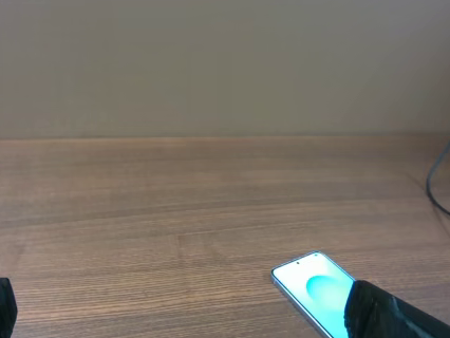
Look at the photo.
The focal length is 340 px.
Which direction and how far sideways to align the fingertips with the phone at 311,279?
(1) right by 12.0 centimeters
(2) left by 12.0 centimeters

(1)

How far away along the pointing direction is the phone at 311,279 from the gripper fingertips?
(1) 18.0 centimeters
(2) 3.0 centimeters
(3) 9.9 centimeters
(4) 5.5 centimeters

(1)

